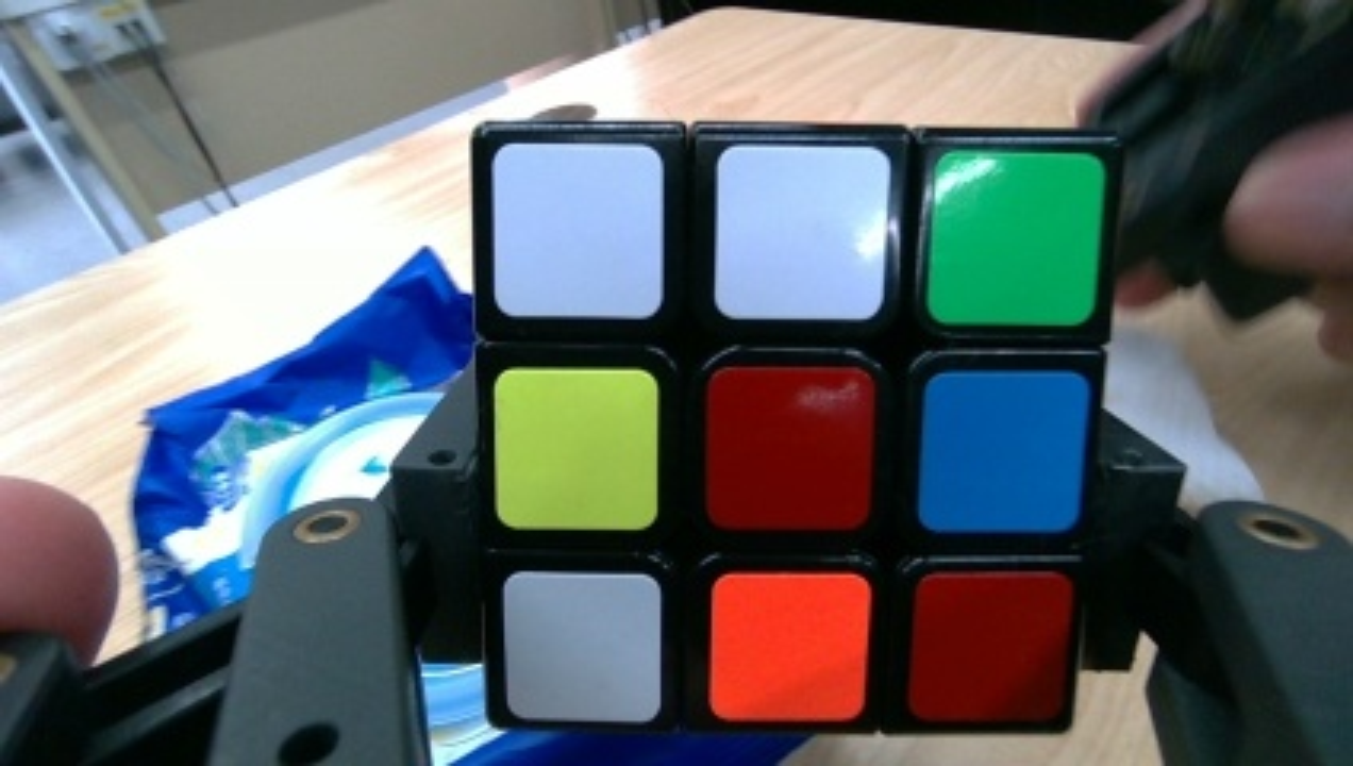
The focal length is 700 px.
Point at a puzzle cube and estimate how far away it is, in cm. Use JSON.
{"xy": [789, 426], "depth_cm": 6.8}
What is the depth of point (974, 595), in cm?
6.9
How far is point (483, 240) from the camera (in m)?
0.068
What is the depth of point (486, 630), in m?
0.074
